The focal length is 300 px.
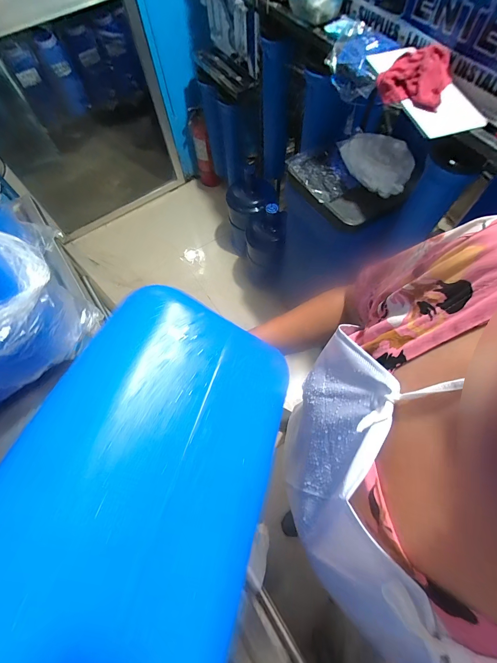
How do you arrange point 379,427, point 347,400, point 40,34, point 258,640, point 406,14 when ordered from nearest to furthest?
point 379,427, point 347,400, point 258,640, point 406,14, point 40,34

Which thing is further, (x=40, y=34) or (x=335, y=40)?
(x=40, y=34)

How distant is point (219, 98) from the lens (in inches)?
50.41

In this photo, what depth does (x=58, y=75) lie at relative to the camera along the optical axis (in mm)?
1927

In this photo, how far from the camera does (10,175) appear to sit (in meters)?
1.42

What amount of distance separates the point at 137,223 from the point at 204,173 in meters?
0.54

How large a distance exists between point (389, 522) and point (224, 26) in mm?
1685

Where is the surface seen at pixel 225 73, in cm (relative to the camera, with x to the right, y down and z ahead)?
(-9.6, -108.7, 125.7)

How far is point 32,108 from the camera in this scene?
2014 mm

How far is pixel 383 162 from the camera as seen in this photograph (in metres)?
0.96

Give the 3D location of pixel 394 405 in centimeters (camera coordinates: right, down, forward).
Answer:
(11.1, 5.6, 22.7)

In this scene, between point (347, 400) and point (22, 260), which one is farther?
point (22, 260)

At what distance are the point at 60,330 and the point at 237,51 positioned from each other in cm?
138.0

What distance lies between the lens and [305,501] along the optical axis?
0.31 meters

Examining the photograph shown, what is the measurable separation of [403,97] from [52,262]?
0.88 m

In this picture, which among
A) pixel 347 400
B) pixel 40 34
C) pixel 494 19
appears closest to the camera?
pixel 347 400

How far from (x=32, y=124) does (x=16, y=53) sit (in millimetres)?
357

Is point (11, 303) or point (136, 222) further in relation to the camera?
point (136, 222)

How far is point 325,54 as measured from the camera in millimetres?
796

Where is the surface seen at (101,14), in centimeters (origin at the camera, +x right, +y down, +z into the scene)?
(-82.2, -177.4, 167.0)

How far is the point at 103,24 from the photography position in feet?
5.65

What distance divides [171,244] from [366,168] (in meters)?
1.39

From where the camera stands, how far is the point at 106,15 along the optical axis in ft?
5.49
